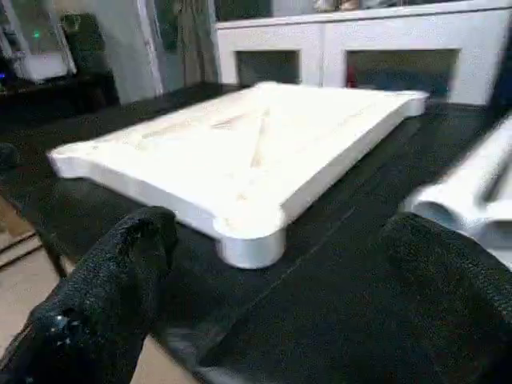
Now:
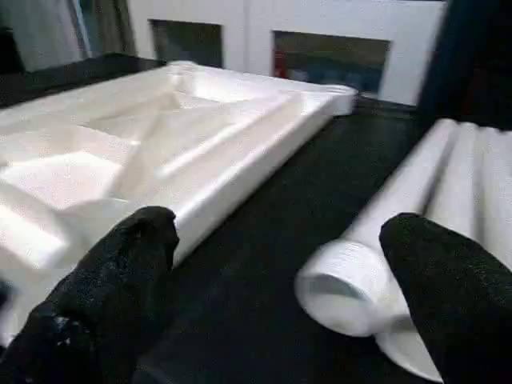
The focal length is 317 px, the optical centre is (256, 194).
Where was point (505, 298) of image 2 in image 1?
on the gripper
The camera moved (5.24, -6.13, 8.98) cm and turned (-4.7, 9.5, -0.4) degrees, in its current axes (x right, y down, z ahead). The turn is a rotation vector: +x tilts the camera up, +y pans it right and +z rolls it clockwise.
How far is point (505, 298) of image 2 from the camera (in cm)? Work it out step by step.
In image 1: it moves with the camera, so can't triangulate
Depth by eye ≈ 5.9 cm
